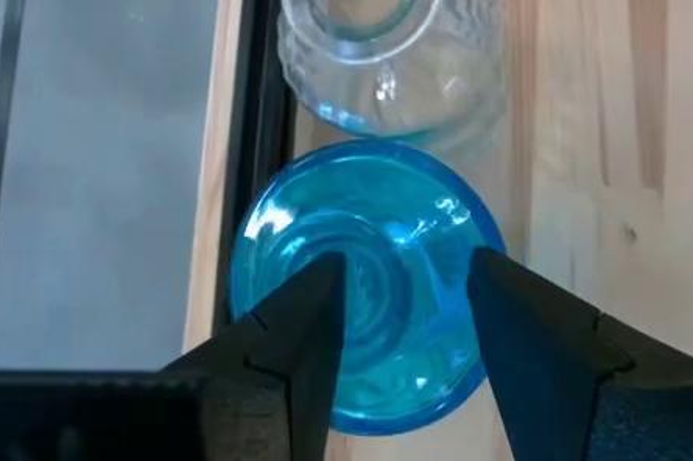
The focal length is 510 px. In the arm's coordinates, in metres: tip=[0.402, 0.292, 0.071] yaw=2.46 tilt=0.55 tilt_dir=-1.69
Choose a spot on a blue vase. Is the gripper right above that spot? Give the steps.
Blue vase: at (368, 274)
Going straight down, the gripper lands at: (417, 273)
Gap right in the image ≈ -0.009 m
Gap up in the image ≈ -0.001 m
Image right, in the arm's axes = (cos(yaw), sin(yaw)) = (cos(2.46), sin(2.46)) = (-0.777, 0.630)
Image up, in the arm's axes = (-sin(yaw), cos(yaw)) = (-0.630, -0.777)
Move = gap right × image right + gap up × image up = -0.009 × (-0.777, 0.630) + (-0.001) × (-0.630, -0.777) = (0.008, -0.005) m
Target = tip + move = (0.402, 0.292) + (0.008, -0.005) = (0.410, 0.287) m
Length of the move = √(0.008² + (-0.005)²) = 0.009 m
Lined up (within 0.02 m)? 0.009 < 0.02, so yes
